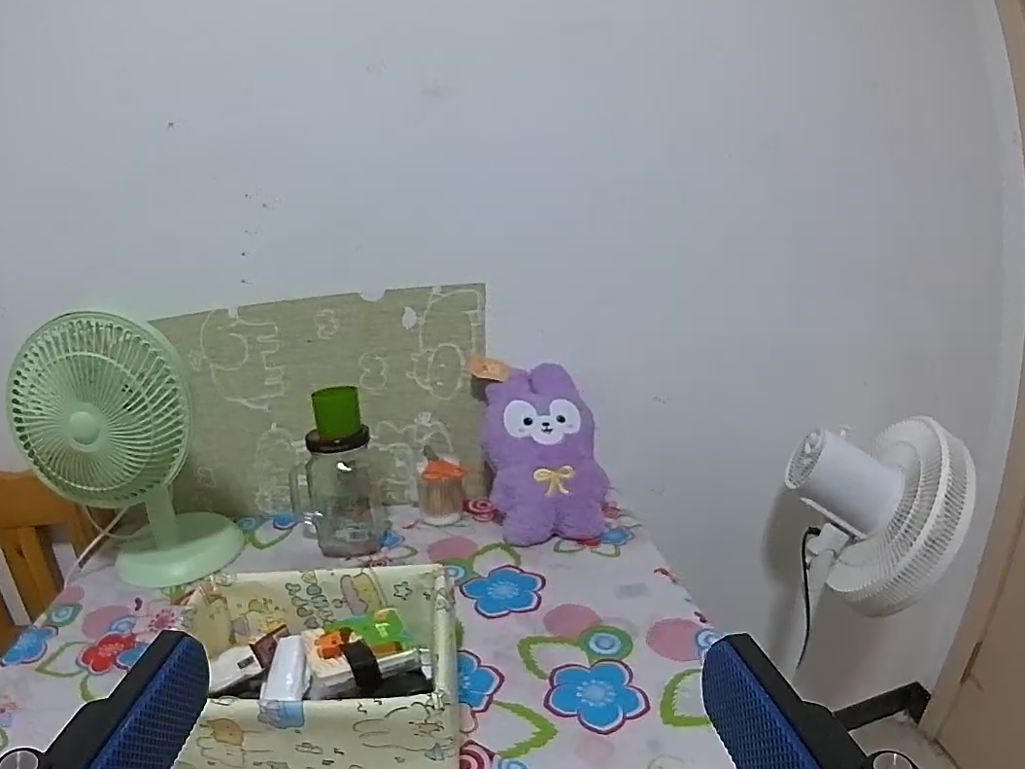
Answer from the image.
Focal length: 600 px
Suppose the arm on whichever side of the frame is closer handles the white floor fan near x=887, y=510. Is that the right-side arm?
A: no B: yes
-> B: yes
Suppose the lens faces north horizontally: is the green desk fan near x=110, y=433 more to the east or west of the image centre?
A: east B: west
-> B: west
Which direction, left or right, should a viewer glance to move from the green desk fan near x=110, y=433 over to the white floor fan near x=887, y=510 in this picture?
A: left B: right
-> B: right
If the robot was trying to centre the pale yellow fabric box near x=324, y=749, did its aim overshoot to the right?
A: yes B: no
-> A: yes
